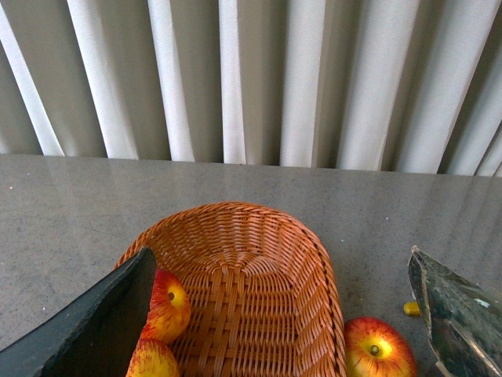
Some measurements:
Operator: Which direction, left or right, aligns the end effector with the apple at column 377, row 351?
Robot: right
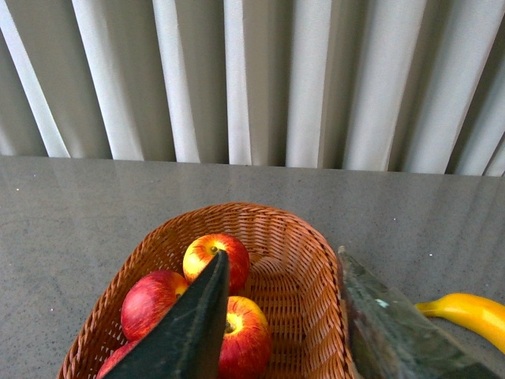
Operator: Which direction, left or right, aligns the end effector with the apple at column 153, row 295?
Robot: left
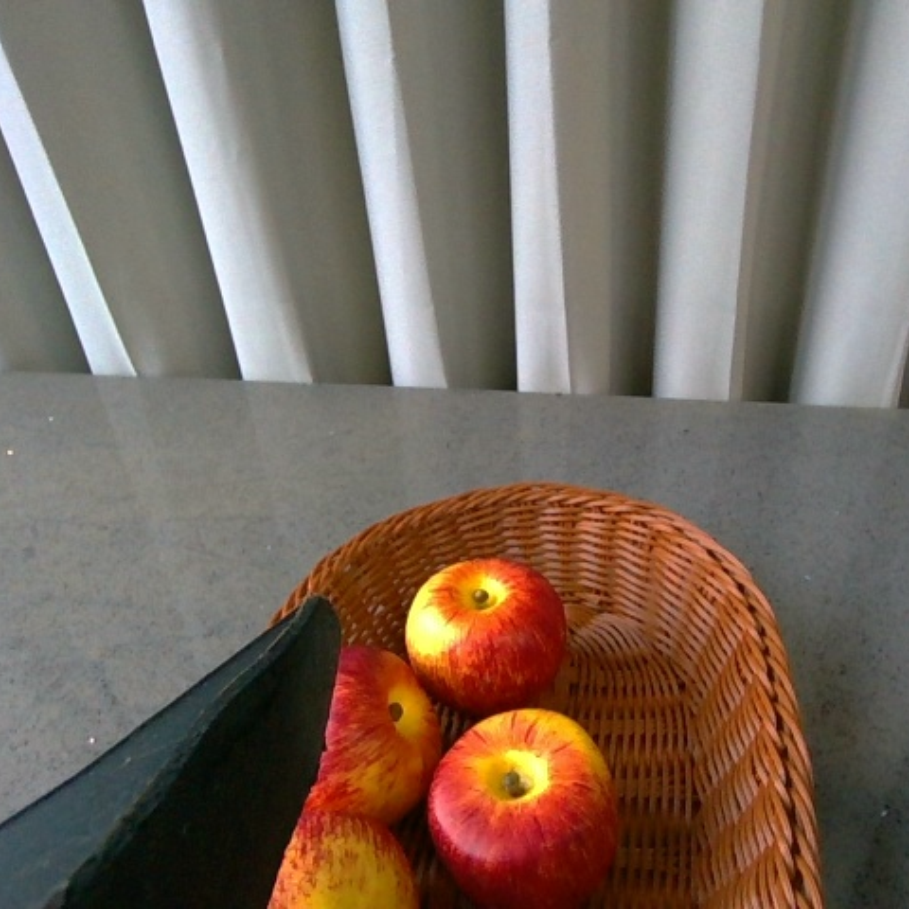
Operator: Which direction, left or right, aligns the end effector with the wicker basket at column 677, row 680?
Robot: right
